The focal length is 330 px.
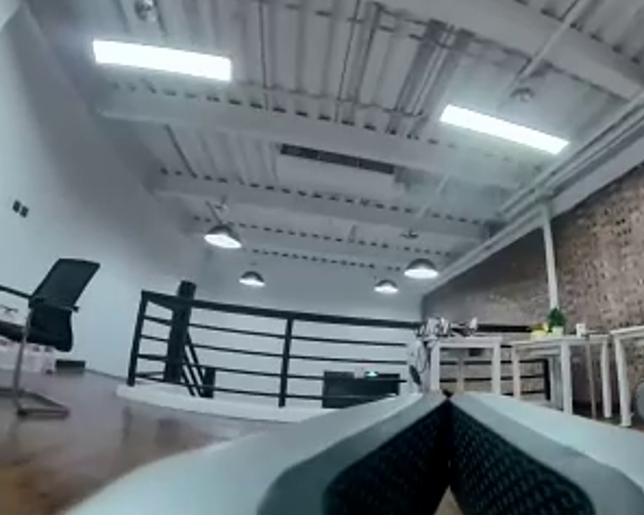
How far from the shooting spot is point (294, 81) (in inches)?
119.76

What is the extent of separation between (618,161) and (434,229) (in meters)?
3.153

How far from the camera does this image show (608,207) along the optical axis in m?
2.479

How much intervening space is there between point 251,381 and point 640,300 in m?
6.161

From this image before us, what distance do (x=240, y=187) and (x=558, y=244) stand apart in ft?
15.166

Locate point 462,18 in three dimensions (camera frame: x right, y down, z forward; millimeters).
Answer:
(801, -1585, 1693)

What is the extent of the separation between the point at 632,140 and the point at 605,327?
2.010m

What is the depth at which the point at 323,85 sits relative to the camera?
3030 mm

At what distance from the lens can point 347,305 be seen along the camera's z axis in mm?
6705

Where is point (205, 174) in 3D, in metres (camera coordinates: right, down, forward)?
(-1.809, -1.215, 5.146)

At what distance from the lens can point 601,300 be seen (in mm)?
2472

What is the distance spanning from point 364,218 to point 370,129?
75.53 inches

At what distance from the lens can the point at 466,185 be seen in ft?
13.476

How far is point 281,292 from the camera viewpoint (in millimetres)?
6759

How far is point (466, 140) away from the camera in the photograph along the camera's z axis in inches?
130.92

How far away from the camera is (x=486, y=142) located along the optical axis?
3283 millimetres

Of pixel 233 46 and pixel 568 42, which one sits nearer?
pixel 568 42

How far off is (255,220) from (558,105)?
215.27 inches

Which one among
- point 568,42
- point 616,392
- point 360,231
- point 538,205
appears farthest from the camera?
point 360,231

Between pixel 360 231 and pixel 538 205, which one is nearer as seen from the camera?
pixel 538 205

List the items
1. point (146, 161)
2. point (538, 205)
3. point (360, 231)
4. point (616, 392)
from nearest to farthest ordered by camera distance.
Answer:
point (616, 392), point (538, 205), point (146, 161), point (360, 231)

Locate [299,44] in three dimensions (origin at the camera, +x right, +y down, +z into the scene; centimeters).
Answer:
(-30.1, -179.9, 260.2)
